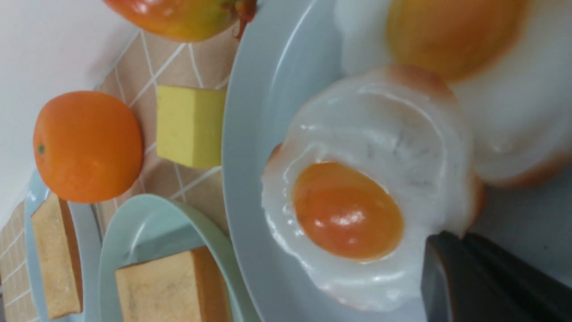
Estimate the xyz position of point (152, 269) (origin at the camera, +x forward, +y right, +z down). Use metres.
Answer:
(0.247, -0.086, 0.061)

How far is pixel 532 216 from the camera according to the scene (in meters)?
0.114

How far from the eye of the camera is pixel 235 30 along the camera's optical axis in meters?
0.203

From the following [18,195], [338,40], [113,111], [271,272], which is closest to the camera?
[338,40]

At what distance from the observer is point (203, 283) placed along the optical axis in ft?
0.713

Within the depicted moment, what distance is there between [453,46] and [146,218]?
235 mm

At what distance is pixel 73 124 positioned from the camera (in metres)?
0.261

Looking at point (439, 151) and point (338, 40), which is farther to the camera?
point (338, 40)

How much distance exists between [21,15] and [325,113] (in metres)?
0.244

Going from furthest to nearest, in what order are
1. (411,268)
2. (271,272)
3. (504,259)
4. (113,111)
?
1. (113,111)
2. (271,272)
3. (411,268)
4. (504,259)

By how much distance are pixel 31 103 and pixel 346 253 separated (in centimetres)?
36.1

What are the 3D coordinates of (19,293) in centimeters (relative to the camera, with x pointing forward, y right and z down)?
(61.9, -42.0, 19.1)

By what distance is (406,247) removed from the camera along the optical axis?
112 millimetres

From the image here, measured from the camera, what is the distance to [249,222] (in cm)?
18.9

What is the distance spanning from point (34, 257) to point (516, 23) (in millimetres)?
523

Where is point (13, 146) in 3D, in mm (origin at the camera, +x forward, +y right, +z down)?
(434, -300, -24)

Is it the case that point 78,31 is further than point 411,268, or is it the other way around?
point 78,31

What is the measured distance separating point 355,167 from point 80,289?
1.104 ft

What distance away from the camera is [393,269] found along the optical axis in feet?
0.382

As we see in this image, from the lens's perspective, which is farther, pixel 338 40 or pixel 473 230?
pixel 338 40

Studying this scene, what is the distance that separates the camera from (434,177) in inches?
4.04

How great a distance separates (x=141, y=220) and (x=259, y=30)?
175 mm

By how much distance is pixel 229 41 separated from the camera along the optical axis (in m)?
0.213
